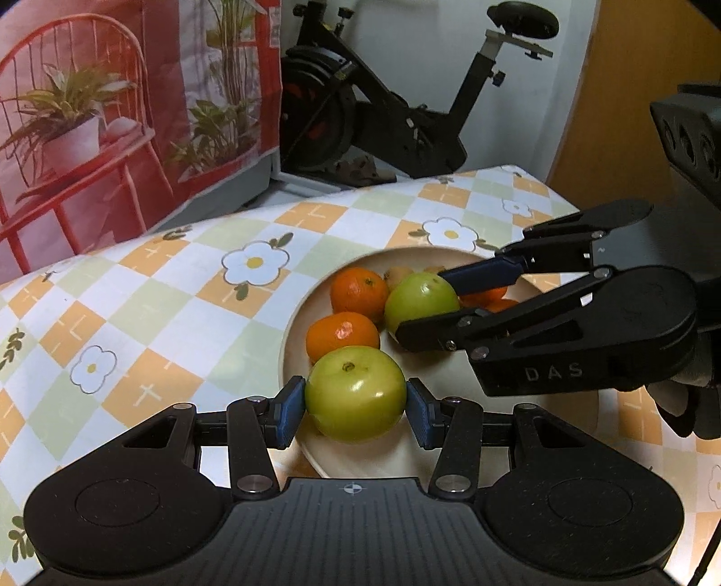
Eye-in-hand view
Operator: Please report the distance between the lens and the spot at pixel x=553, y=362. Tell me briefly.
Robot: Maybe 9.1 centimetres.
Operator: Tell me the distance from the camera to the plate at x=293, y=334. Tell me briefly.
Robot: Depth: 18.9 centimetres.
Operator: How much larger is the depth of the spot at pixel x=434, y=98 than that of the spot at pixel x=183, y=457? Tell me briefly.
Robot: Around 101.0 centimetres, I think.
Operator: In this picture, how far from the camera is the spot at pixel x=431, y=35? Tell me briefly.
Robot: Depth: 90.6 centimetres.
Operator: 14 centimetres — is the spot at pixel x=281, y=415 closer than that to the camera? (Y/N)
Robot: Y.
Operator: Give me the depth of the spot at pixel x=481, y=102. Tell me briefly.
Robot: Estimated at 102.4 centimetres.
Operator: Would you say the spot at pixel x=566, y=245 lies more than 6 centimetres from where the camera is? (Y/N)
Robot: Y.
